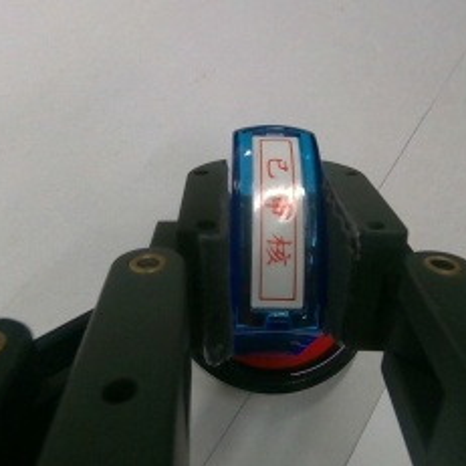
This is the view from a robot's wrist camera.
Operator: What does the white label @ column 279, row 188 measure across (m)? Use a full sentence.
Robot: The estimated width of the white label @ column 279, row 188 is 0.012m.
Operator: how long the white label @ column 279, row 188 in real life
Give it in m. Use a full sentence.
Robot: The estimated length of the white label @ column 279, row 188 is 0.042m.
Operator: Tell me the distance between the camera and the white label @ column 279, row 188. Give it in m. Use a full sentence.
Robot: The white label @ column 279, row 188 lies at roughly 0.103m from the camera.
